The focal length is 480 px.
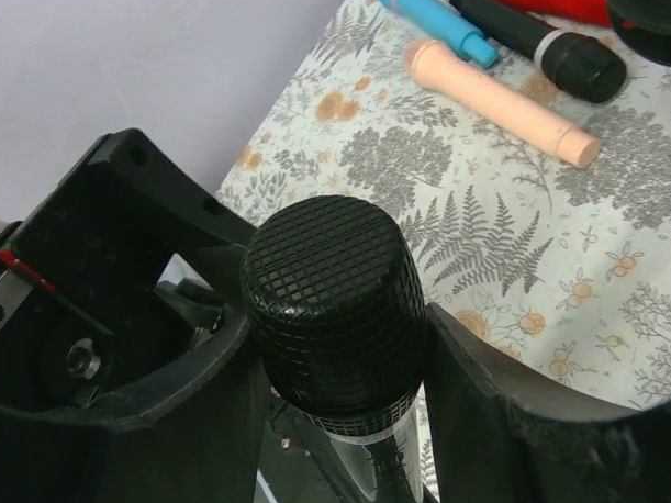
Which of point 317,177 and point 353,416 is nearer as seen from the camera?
point 353,416

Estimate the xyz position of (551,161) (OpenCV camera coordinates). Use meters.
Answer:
(0.185, -0.076, 0.399)

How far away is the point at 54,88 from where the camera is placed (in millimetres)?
597

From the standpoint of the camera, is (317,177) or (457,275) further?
(317,177)

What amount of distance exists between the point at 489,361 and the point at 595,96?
1.176 feet

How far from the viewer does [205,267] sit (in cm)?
19.1

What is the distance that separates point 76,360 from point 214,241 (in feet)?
0.20

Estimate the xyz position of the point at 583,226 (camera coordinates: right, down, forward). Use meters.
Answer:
(0.194, -0.019, 0.364)

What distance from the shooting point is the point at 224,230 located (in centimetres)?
18.3

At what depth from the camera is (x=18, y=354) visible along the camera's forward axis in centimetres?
14.7

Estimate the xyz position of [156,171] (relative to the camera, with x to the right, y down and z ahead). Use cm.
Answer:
(-6.6, -2.9, 17.8)

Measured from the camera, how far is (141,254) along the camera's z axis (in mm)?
183

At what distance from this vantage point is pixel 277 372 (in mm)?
108

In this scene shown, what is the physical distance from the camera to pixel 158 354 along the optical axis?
0.19m

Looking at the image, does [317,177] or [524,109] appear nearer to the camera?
[524,109]

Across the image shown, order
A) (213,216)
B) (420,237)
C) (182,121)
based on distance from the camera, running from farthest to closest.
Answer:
1. (182,121)
2. (420,237)
3. (213,216)

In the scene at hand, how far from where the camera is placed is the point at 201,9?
639 mm

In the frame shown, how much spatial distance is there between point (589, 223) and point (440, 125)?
18.9cm

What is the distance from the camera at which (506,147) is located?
43.1 centimetres

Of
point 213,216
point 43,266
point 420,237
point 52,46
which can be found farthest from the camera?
point 52,46

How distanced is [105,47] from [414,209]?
0.45 metres

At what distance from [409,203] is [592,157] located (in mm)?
173

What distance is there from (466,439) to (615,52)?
0.43 m
